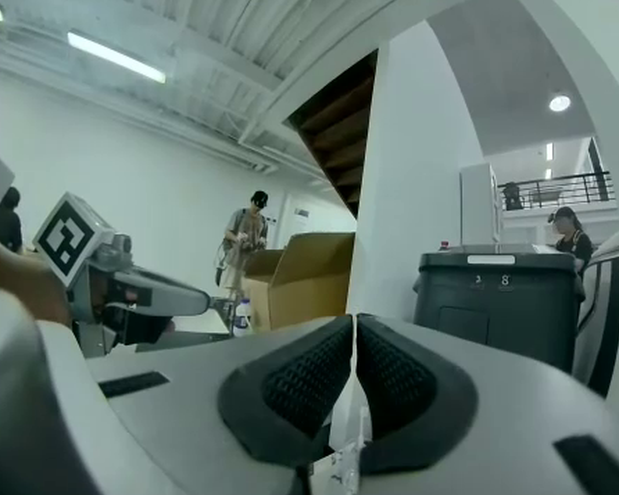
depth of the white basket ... not in frame
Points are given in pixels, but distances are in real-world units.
the point at (x=473, y=146) ↔ the point at (x=415, y=45) distance ... 63.5 inches
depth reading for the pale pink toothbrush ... not found
less depth (the point at (x=374, y=253) vs the dark bin) ... the dark bin
the point at (x=389, y=110) distance to camera ... 33.0 inches
